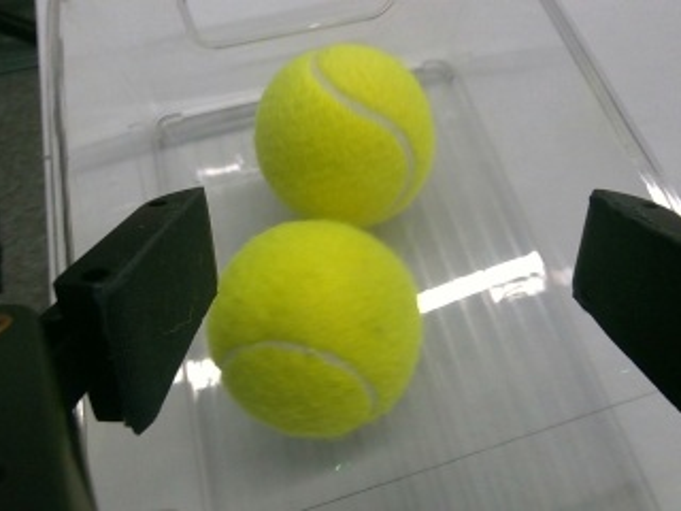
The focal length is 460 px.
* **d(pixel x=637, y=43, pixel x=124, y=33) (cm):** 27.5
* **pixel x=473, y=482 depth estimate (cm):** 16.1
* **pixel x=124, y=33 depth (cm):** 24.9
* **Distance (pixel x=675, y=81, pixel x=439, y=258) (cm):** 16.5
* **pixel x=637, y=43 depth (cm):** 24.0
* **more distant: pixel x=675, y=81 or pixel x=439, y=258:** pixel x=675, y=81
